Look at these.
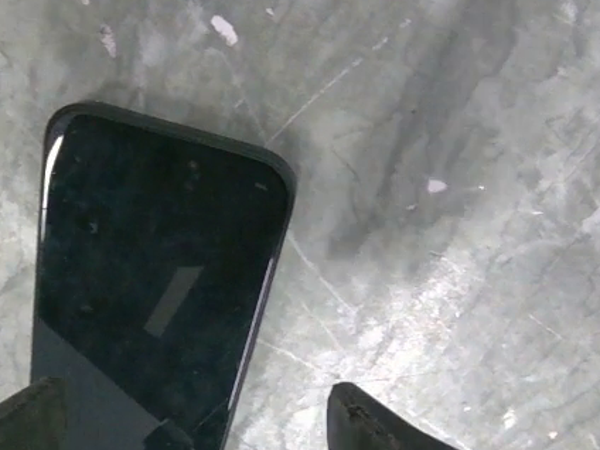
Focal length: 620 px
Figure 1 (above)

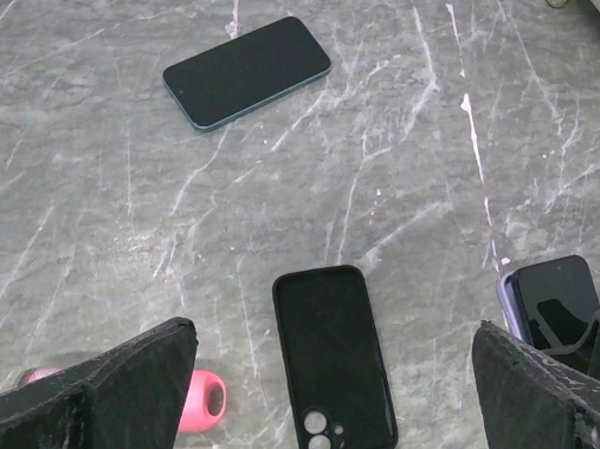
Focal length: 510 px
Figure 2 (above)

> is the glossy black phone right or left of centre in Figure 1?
Left.
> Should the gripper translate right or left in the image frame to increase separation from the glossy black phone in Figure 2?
Left.
